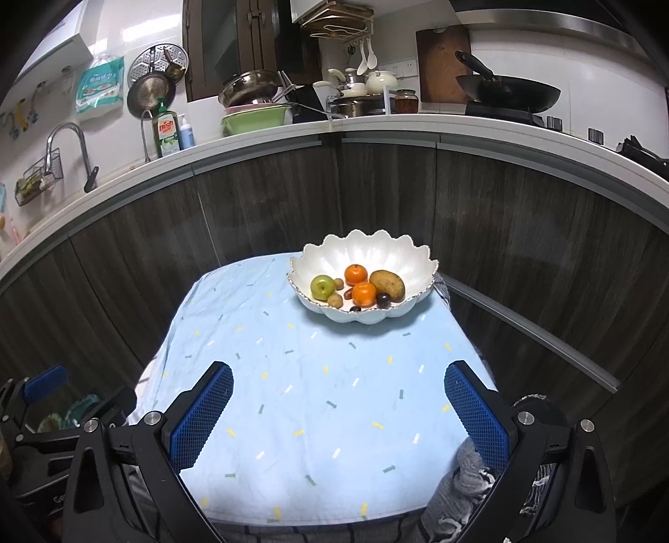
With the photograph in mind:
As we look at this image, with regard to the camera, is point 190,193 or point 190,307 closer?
point 190,307

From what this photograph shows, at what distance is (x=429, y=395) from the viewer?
1.018ft

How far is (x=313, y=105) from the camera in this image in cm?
102.6

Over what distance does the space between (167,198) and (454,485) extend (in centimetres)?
78.8

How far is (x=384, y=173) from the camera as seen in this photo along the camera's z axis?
634 mm

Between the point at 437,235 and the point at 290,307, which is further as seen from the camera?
the point at 437,235

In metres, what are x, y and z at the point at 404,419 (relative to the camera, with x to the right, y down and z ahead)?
(0.084, 0.166, 0.288)

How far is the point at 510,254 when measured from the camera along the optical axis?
43.8cm

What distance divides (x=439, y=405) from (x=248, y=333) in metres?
0.339

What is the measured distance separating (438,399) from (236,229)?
657 mm

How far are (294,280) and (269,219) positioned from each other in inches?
13.69

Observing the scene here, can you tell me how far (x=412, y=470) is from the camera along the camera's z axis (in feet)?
0.752

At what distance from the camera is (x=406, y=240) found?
55.0 cm

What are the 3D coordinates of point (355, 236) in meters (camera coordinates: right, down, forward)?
(0.039, -0.120, 0.595)

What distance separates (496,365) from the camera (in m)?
0.566

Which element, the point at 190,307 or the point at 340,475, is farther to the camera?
the point at 190,307

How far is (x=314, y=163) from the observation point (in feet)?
2.427

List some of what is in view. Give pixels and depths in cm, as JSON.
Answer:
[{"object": "white scalloped bowl", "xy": [368, 251], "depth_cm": 59.0}, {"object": "green apple", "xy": [322, 287], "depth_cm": 47.3}, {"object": "blue cloth", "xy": [318, 376], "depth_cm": 36.2}, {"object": "brown oblong fruit", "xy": [388, 284], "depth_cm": 46.4}]
